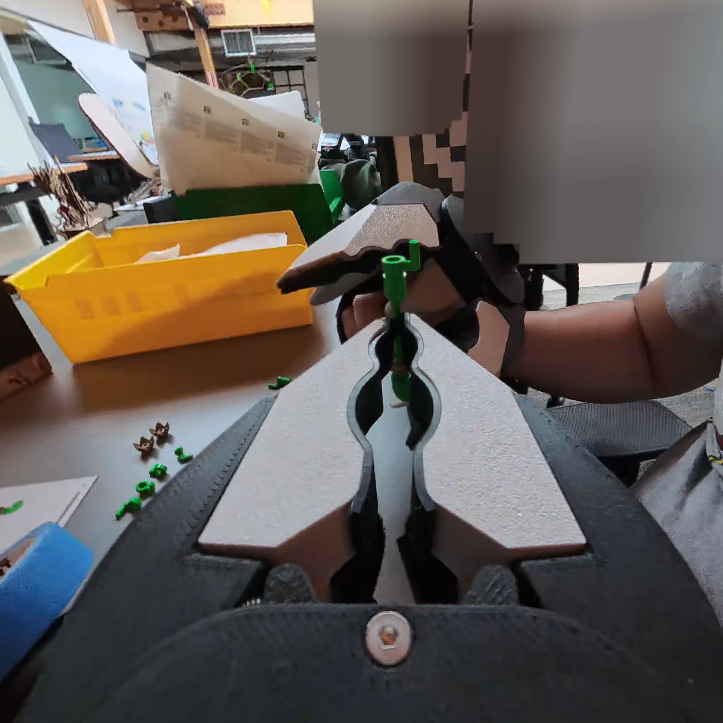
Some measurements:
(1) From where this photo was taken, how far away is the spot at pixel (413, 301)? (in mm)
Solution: 216
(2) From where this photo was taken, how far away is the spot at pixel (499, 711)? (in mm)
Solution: 43
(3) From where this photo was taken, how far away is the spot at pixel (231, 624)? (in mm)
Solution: 54
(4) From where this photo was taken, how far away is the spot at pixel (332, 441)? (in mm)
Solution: 85
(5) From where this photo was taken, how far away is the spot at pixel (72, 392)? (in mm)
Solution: 429
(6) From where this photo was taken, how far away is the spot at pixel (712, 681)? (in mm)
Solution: 46
